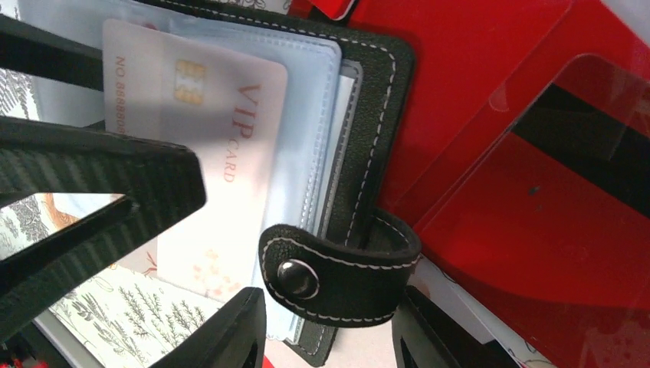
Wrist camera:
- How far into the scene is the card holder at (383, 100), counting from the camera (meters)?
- 0.077 m
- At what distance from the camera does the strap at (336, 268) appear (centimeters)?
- 7.0 cm
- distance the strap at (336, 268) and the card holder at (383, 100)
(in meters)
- 0.040 m
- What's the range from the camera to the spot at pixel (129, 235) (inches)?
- 2.8 in
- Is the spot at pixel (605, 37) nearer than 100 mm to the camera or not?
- yes
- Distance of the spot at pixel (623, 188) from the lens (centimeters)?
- 6.2 cm
